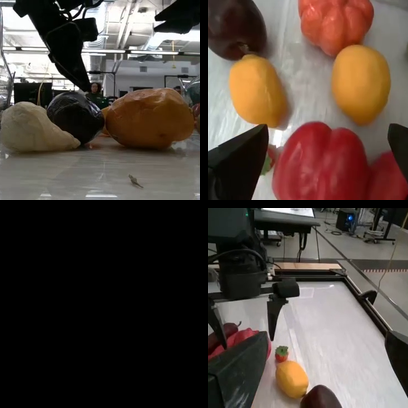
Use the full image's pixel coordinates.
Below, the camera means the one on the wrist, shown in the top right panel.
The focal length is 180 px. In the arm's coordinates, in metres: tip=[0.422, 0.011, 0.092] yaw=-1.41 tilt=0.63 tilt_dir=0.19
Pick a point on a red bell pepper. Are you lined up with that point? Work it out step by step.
Red bell pepper: at (321, 163)
Where the gripper would land if it went straight down: (325, 137)
Error right in the picture ≈ -0.003 m
Error up in the picture ≈ -0.020 m
Picture right, in the arm's axes = (cos(yaw), sin(yaw)) = (cos(-1.41), sin(-1.41)) = (0.160, -0.987)
Picture up, in the arm's axes = (-sin(yaw), cos(yaw)) = (0.987, 0.160)
Move = error right · picture right + error up · picture up = -0.003 · (0.160, -0.987) + (-0.020) · (0.987, 0.160) = (-0.020, 0.000) m
New position = tip + move = (0.422, 0.011) + (-0.020, 0.000) = (0.402, 0.011) m
Distance to move = √((-0.020)² + 0.000²) = 0.02000 m
Lined up (within 0.02 m)? 0.02000 ≥ 0.02, so no
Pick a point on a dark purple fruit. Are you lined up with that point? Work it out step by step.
Dark purple fruit: at (232, 28)
Where the gripper would land if it went straight down: (325, 137)
Error right in the picture ≈ -0.087 m
Error up in the picture ≈ 0.103 m
Picture right, in the arm's axes = (cos(yaw), sin(yaw)) = (cos(-1.41), sin(-1.41)) = (0.160, -0.987)
Picture up, in the arm's axes = (-sin(yaw), cos(yaw)) = (0.987, 0.160)
Move = error right · picture right + error up · picture up = -0.087 · (0.160, -0.987) + 0.103 · (0.987, 0.160) = (0.088, 0.102) m
New position = tip + move = (0.422, 0.011) + (0.088, 0.102) = (0.510, 0.113) m
Distance to move = √(0.088² + 0.102²) = 0.135 m
Lined up (within 0.02 m)? 0.135 ≥ 0.02, so no
